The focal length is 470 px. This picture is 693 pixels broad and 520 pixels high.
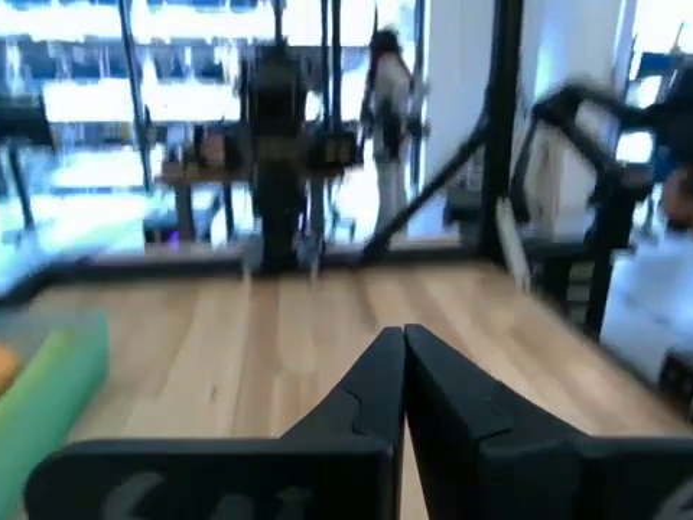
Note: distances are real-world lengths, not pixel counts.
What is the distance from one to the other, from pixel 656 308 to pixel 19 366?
2.651 m

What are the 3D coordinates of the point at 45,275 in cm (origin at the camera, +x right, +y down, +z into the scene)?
(-46.0, 2.3, 71.9)

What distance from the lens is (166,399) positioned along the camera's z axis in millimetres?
445

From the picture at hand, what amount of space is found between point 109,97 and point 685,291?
3827 mm

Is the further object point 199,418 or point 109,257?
point 109,257

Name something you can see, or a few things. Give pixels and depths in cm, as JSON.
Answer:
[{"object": "green roll", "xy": [33, 373], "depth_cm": 39.5}]

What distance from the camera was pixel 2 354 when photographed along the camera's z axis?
1.505 ft

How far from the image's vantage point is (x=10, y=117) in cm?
327.1

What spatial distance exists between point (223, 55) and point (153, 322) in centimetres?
305.7

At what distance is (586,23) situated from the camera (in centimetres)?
255.6

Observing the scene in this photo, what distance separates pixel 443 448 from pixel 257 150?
1.698 feet

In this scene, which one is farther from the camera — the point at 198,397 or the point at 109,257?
the point at 109,257

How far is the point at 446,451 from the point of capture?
7.0 cm

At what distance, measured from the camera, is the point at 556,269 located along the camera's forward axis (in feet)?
2.652

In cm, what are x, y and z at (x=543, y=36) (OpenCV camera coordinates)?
(111.7, -126.3, 261.6)

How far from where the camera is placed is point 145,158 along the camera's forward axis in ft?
11.042

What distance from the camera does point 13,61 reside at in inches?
125.83

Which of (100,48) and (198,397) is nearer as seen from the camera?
(198,397)
